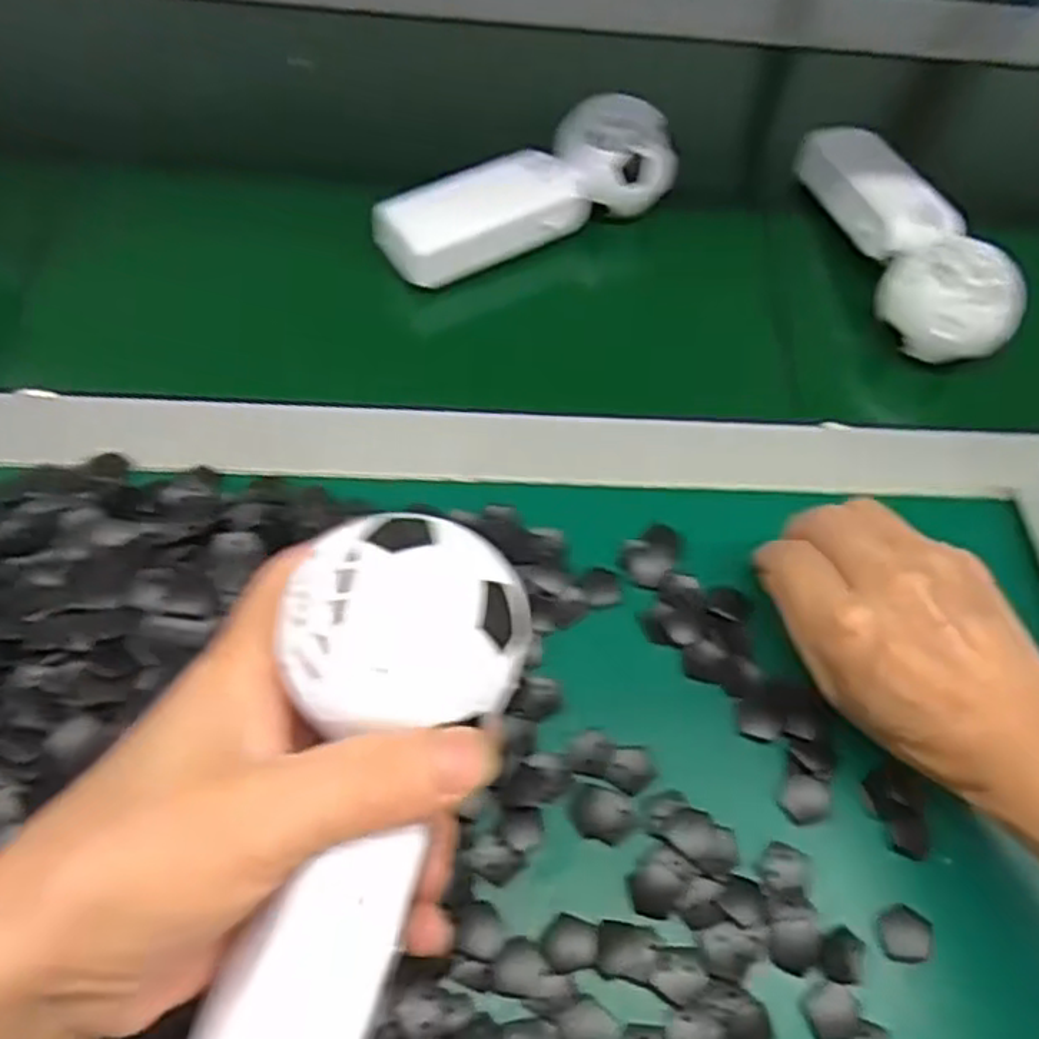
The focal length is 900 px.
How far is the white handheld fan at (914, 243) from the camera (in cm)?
48.5
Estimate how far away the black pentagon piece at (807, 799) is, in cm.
34.3
